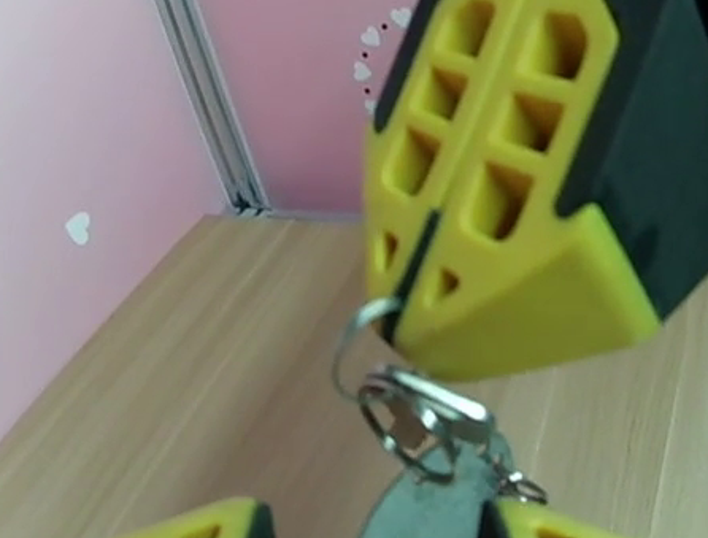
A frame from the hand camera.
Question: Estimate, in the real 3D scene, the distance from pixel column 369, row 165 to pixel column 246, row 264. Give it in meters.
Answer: The real-world distance between pixel column 369, row 165 and pixel column 246, row 264 is approximately 0.643 metres.

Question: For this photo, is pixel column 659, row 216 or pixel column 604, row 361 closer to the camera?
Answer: Between pixel column 604, row 361 and pixel column 659, row 216, the nearer to the camera turns out to be pixel column 659, row 216.

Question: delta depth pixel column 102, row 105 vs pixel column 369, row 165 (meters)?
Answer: Measured from the camera, pixel column 102, row 105 sits behind pixel column 369, row 165 by 0.595 metres.

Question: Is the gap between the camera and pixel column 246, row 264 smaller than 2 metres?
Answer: Yes

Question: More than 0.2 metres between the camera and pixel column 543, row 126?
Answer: No

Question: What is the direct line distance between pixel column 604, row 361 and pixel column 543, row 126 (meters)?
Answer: distance from pixel column 604, row 361 to pixel column 543, row 126 is roughly 0.448 metres

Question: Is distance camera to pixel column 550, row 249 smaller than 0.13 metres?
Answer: Yes

